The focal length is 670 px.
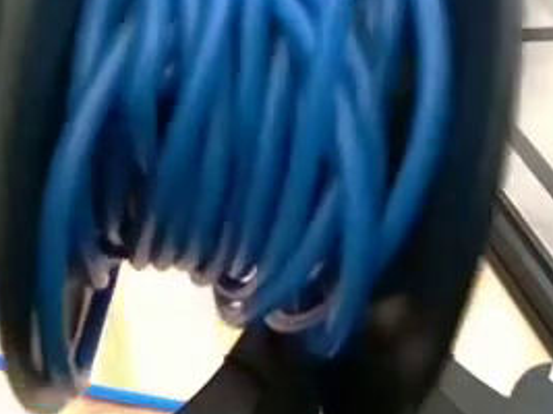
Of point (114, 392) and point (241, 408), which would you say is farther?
point (114, 392)

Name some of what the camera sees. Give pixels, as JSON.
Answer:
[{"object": "blue cord", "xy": [257, 71]}]

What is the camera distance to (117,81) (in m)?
0.060

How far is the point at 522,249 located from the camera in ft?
1.134

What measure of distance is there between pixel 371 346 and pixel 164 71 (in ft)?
0.107

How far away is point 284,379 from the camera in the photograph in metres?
0.069

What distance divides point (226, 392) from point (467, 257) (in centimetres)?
2.7

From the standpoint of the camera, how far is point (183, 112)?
6.0 centimetres

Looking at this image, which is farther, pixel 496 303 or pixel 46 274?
pixel 496 303

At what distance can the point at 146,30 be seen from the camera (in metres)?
0.061

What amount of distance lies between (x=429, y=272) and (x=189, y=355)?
0.752ft

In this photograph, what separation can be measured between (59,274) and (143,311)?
22.6 cm

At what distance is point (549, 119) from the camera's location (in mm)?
1900

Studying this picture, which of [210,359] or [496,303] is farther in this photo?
[496,303]

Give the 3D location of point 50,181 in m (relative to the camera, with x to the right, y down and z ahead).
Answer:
(-0.021, -0.002, 0.060)

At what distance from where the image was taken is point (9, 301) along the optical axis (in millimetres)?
64

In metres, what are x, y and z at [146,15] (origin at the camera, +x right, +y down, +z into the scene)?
(-0.012, -0.018, 0.062)

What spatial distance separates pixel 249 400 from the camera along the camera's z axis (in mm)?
65
